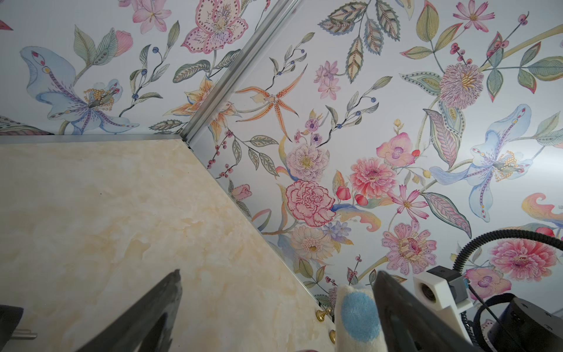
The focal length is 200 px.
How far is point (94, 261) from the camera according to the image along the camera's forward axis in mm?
260

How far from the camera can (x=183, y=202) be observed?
0.44 metres

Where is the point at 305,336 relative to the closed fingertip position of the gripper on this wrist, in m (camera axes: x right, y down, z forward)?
(0.060, 0.302, 0.354)

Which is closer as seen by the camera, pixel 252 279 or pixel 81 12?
pixel 81 12

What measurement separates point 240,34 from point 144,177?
0.40 meters

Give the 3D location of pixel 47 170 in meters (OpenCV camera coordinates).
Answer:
(-0.337, -0.001, 0.286)

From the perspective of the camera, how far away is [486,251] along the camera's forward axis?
0.52 m

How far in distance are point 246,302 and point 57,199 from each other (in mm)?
341

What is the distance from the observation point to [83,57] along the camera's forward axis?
294mm

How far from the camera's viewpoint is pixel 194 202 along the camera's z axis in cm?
46.4

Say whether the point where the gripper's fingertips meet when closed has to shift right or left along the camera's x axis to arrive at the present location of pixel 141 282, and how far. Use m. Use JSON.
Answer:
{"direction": "left", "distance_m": 0.198}

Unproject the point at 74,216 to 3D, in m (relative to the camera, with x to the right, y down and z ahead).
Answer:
(-0.286, 0.059, 0.274)

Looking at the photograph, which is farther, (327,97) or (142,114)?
(327,97)

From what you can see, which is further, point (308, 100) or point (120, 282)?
point (308, 100)

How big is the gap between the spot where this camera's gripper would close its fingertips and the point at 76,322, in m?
0.27

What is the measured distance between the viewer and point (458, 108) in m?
0.48

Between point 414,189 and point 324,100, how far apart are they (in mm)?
335

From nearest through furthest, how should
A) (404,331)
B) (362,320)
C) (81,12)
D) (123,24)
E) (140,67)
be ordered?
(404,331)
(362,320)
(81,12)
(123,24)
(140,67)

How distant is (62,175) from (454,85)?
0.80 meters

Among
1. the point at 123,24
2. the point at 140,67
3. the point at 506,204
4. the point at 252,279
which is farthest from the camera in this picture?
the point at 506,204

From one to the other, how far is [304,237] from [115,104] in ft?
1.88

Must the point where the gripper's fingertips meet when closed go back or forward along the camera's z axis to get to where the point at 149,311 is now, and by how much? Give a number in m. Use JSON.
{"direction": "back", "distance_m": 0.025}

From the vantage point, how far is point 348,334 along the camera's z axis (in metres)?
0.22

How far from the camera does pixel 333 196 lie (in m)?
0.59

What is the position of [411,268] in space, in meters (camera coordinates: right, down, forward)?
(0.384, 0.262, 0.570)

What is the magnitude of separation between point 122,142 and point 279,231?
47.3 centimetres

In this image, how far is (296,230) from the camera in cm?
63.6
